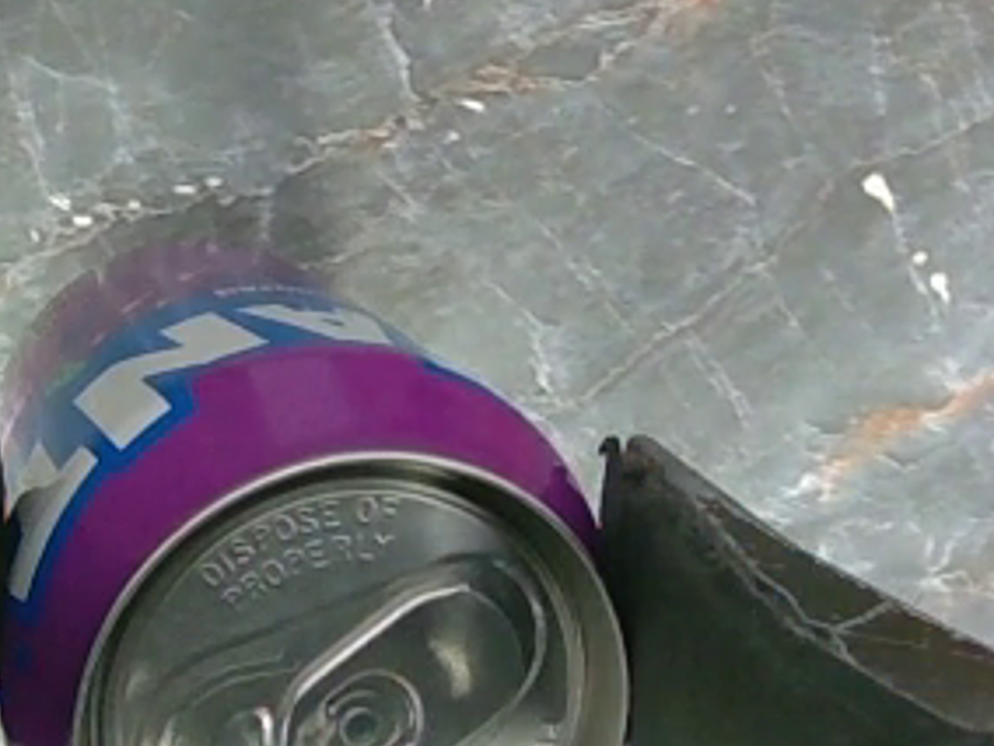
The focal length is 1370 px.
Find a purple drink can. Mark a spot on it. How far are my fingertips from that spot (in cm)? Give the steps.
Where the fingertips would meet: pixel (308, 485), depth ≈ 14.9 cm
Purple drink can: pixel (313, 674), depth ≈ 12.3 cm
Ahead = object depth − fingertip depth = 12.3 − 14.9 = -2.6 cm
Right of the fingertips ≈ 0.1 cm
Down from the fingertips ≈ 1.4 cm
Straight-line distance = √(ahead² + right² + down²) = √((-2.6)² + 0.1² + 1.4²) = 3.0 cm
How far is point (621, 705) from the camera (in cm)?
13.2
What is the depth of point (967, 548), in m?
0.29
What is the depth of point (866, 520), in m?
0.28
